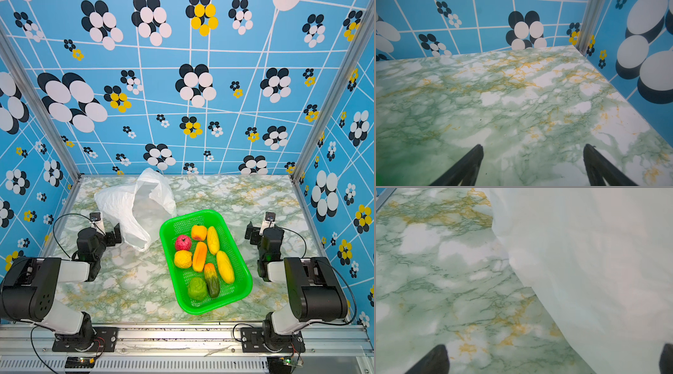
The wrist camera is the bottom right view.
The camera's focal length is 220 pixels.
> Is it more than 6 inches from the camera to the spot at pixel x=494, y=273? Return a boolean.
True
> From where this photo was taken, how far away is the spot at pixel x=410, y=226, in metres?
Looks like 0.259 metres.
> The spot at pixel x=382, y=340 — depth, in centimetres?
About 19.8 centimetres.
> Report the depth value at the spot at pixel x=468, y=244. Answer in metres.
Depth: 0.236 metres.
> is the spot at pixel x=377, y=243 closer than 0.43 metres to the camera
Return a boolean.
True
